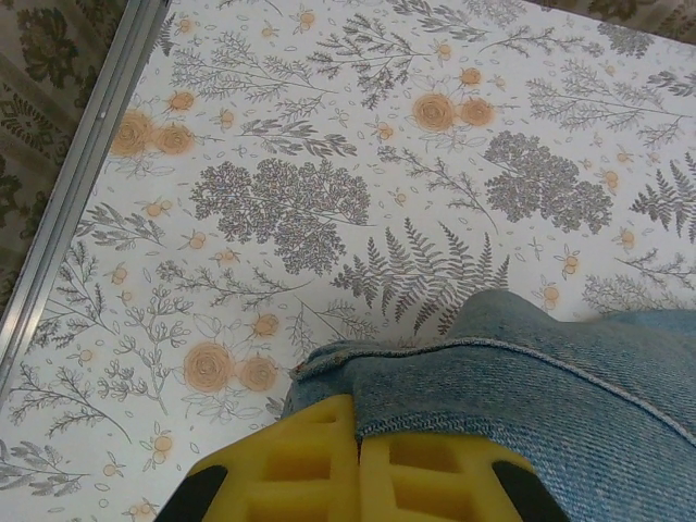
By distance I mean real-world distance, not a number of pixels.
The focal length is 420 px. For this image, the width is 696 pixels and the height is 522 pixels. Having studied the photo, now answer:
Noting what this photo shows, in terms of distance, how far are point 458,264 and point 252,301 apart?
7.07 inches

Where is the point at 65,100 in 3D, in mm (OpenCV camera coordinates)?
(-278, -156, 407)

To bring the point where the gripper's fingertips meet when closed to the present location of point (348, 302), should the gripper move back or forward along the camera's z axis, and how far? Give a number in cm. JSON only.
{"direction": "forward", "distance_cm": 26.5}

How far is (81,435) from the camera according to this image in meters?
0.32

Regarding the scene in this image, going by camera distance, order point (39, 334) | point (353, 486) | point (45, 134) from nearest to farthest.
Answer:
point (353, 486), point (39, 334), point (45, 134)

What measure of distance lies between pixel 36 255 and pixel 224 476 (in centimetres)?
38.7

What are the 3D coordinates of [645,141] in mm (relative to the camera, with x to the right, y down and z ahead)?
(287, -117, 410)

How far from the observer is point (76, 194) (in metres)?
0.37

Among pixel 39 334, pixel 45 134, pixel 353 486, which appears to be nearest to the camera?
pixel 353 486

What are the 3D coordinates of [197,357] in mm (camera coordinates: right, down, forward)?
(-125, 77, 341)

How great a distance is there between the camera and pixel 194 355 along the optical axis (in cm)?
34.2

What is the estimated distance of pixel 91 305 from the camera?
34.5 centimetres

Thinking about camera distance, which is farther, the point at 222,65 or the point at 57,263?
the point at 222,65

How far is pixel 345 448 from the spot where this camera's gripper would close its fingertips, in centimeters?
2.5

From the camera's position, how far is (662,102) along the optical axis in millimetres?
421

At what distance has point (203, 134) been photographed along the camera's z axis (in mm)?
383

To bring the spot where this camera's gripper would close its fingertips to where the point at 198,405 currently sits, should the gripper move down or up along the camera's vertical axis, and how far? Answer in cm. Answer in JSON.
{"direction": "down", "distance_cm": 7.9}

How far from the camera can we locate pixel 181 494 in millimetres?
57

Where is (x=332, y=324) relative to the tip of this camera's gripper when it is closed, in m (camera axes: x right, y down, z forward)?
(-0.018, 0.018, 0.260)

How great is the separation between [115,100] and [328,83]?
19.7 cm

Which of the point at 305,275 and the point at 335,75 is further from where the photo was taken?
the point at 335,75

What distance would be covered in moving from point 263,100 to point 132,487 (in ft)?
1.12

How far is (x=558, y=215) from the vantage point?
38.8 centimetres

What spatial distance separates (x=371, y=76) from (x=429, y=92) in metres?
0.06

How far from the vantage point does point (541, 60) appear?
0.42 metres

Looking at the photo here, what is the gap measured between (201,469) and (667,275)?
44.4cm
